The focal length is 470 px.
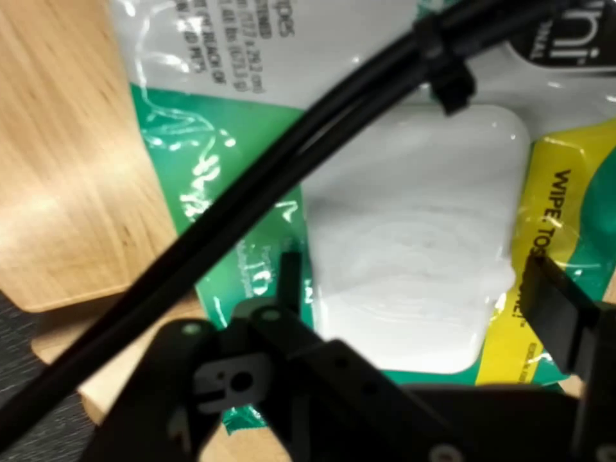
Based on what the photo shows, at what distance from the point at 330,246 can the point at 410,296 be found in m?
0.04

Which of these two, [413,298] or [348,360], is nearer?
[348,360]

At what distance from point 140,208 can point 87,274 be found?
46mm

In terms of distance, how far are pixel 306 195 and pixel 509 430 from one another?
0.08 metres

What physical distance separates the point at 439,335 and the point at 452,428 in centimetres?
9.7

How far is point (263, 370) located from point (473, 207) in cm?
7.4

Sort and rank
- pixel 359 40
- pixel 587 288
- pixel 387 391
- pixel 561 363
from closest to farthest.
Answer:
pixel 387 391, pixel 359 40, pixel 561 363, pixel 587 288

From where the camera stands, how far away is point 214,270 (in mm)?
158

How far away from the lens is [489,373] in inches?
7.61

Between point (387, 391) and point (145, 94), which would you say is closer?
point (387, 391)

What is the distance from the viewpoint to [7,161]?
0.568 ft

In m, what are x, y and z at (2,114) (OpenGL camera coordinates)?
(-0.101, 0.039, -0.162)

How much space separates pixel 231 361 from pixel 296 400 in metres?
0.02

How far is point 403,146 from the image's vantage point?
0.12 metres

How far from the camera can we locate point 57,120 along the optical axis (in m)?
0.16

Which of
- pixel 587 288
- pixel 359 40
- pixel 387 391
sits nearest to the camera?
pixel 387 391

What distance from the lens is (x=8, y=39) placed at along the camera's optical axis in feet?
0.48

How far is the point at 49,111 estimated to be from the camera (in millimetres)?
162

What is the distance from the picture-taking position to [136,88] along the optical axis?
12.1 cm

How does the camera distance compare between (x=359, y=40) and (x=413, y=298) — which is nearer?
(x=359, y=40)

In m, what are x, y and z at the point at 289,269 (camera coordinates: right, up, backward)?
(-0.006, -0.012, -0.147)

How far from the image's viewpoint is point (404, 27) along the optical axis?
0.11 meters

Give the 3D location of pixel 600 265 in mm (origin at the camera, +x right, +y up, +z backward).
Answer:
(101, -12, -158)
